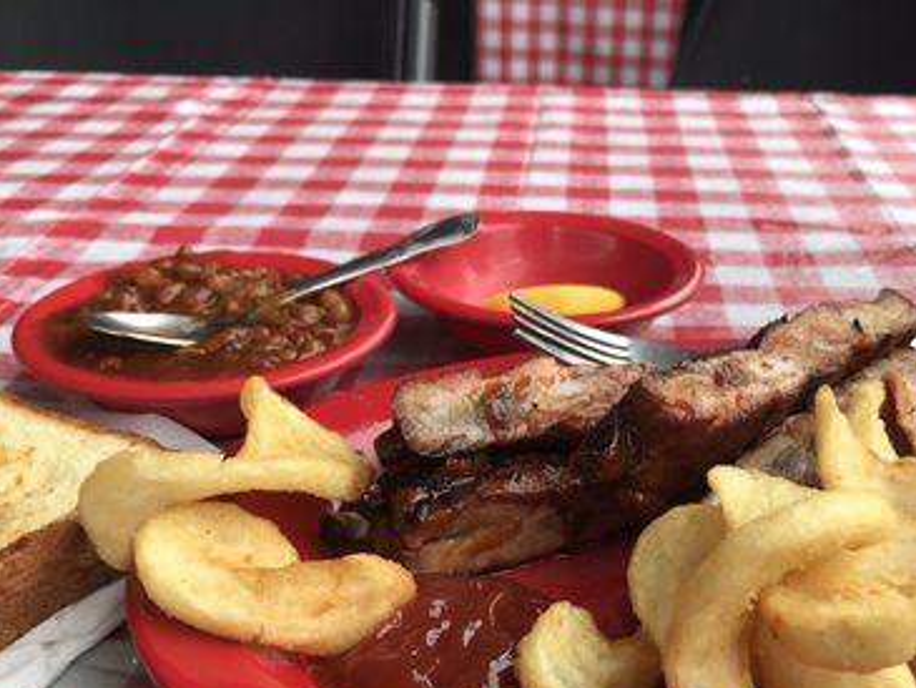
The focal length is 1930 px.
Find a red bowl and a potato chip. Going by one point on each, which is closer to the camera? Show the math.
Red bowl: at (202, 392), depth ≈ 56.3 cm
Potato chip: at (729, 616), depth ≈ 39.9 cm
Comparison: 39.9 < 56.3
Closer to the camera: potato chip
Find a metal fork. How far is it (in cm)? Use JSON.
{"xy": [668, 355], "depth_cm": 58.7}
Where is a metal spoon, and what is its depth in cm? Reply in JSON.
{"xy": [314, 284], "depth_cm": 62.8}
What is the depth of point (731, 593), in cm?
39.7
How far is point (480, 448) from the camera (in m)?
0.499
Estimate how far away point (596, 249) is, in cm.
69.4
